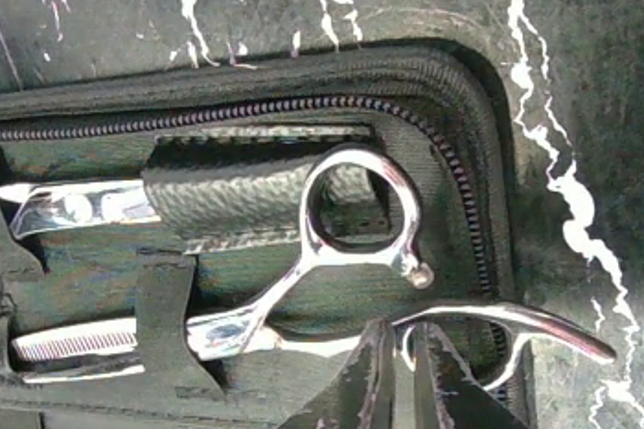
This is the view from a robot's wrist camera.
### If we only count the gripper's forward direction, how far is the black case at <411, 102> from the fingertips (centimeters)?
3

